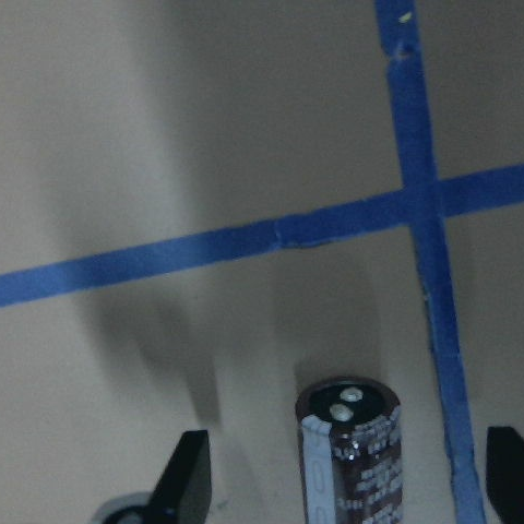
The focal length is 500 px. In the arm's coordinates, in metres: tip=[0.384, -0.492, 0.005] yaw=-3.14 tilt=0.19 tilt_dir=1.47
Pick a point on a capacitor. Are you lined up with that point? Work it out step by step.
Capacitor: pixel (347, 414)
Spot straight below the gripper: (344, 445)
Error right in the picture ≈ 0.000 m
Error up in the picture ≈ 0.015 m
Picture right, in the arm's axes = (cos(yaw), sin(yaw)) = (cos(-3.14), sin(-3.14)) = (-1.000, -0.002)
Picture up, in the arm's axes = (-sin(yaw), cos(yaw)) = (0.002, -1.000)
Move = error right × picture right + error up × picture up = 0.000 × (-1.000, -0.002) + 0.015 × (0.002, -1.000) = (0.000, -0.015) m
Goal = tip + move = (0.384, -0.492) + (0.000, -0.015) = (0.384, -0.507) m
Distance to move = √(0.000² + (-0.015)²) = 0.015 m
Lined up (within 0.02 m)? 0.015 < 0.02, so yes
